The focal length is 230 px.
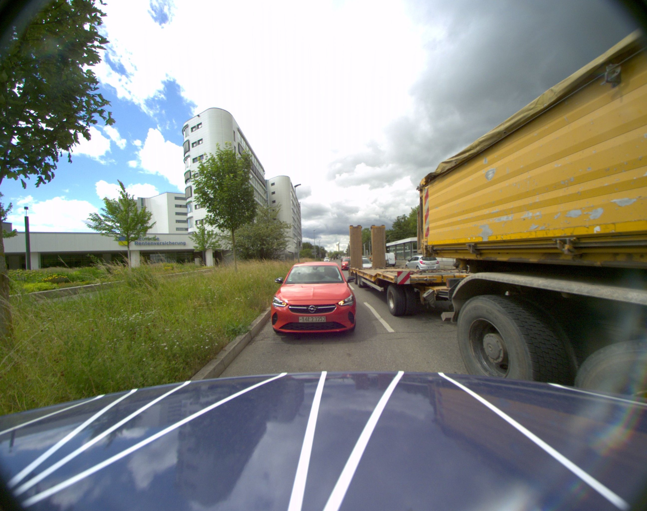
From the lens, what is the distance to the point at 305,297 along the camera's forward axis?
14.7 feet

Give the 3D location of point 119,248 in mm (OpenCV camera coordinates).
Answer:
(-28861, -1335, 31936)

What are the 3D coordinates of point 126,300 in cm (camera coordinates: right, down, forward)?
(-459, 98, 527)

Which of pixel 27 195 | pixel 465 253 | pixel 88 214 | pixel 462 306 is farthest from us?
pixel 88 214

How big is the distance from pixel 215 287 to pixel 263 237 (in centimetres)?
1322

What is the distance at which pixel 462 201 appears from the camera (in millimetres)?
2491

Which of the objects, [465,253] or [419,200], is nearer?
[465,253]

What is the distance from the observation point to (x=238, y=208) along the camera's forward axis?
12406mm

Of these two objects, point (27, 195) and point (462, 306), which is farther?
point (27, 195)

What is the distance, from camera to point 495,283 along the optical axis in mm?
2485

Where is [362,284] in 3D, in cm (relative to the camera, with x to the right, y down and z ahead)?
(163, 117, 989)

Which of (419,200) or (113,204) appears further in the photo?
(113,204)

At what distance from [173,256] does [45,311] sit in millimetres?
41991

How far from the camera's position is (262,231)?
2024 cm

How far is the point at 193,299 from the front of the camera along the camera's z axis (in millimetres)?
6014

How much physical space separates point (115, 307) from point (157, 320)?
6.57ft

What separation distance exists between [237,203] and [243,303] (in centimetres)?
617

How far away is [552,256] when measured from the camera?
1.51 meters

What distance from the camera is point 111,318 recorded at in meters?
4.85

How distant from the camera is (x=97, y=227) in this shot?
48.8ft

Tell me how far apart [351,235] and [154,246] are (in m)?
33.5

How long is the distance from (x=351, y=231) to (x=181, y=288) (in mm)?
9816

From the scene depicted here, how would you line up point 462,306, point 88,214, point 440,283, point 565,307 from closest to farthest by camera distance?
point 565,307 < point 462,306 < point 440,283 < point 88,214
